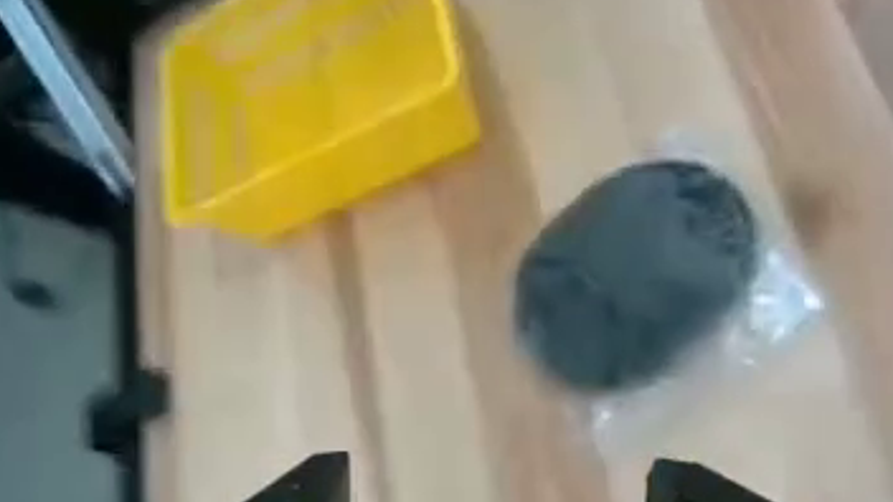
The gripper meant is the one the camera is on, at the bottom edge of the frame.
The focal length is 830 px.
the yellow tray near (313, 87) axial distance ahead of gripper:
36 cm
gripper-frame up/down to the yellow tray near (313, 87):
3 cm up
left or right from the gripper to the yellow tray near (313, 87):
left
